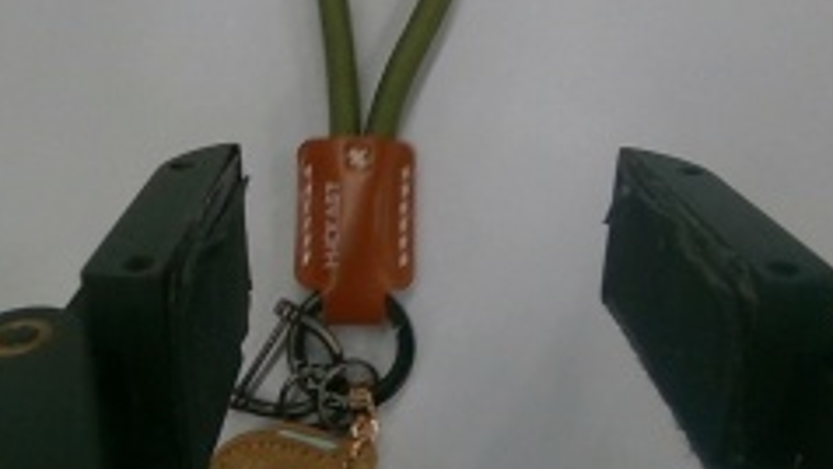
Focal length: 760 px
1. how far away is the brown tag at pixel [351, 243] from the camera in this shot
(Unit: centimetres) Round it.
16
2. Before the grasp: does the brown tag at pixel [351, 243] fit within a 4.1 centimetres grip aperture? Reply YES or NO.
YES
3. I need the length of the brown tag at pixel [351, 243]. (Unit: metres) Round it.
0.04
